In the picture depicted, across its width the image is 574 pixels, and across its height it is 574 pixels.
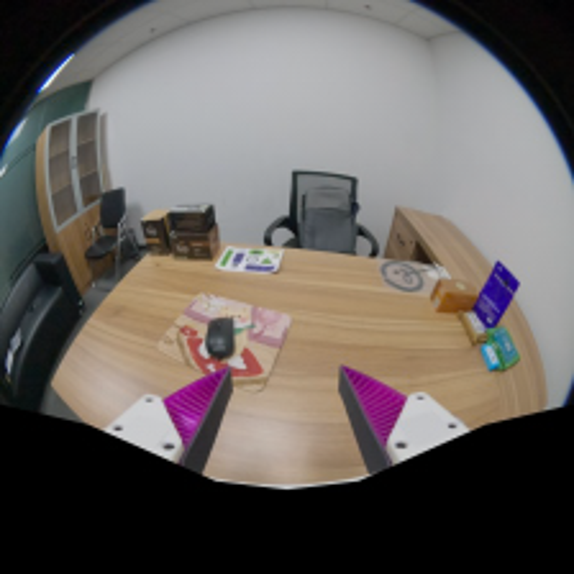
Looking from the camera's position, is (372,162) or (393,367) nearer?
(393,367)

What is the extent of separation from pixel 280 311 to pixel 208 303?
7.23 inches

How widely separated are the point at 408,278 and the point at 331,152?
1.283 m

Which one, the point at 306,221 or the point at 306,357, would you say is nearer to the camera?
the point at 306,357

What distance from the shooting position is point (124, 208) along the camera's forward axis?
1.600 metres

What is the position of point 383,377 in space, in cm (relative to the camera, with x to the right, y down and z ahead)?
(19.4, 18.6, 39.8)

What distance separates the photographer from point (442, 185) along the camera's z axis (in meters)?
1.341

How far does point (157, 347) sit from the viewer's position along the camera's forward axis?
0.424 m

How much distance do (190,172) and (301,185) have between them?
105.9 centimetres

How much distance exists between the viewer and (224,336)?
0.430m

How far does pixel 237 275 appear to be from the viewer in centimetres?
64.9

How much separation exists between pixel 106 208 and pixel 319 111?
2154 millimetres

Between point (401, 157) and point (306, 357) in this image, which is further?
point (401, 157)

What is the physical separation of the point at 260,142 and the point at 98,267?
206.3 centimetres

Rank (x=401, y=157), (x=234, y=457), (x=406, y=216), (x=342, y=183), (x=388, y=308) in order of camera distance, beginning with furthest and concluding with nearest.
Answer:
(x=401, y=157)
(x=342, y=183)
(x=406, y=216)
(x=388, y=308)
(x=234, y=457)

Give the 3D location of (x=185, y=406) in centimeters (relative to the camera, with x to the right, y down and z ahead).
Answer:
(-5.5, 6.5, 10.0)

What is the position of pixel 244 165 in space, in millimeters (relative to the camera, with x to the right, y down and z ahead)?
(-344, -975, 1604)

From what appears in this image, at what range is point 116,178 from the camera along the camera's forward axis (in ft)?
5.383

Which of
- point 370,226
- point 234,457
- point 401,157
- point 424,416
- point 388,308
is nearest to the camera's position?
point 424,416

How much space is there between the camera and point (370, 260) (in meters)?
0.741

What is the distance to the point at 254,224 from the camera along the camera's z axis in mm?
1918

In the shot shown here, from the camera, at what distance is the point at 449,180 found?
121.5cm

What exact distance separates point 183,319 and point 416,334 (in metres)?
0.576
